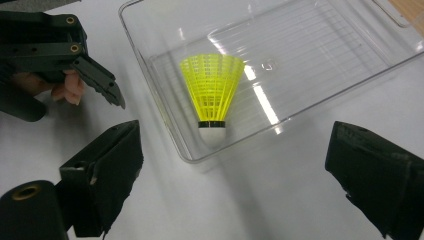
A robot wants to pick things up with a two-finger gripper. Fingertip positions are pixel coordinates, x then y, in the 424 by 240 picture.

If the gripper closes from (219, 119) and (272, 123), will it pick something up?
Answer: No

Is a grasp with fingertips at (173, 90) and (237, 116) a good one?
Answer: Yes

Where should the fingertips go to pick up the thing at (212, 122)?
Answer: [[179, 108], [245, 107]]

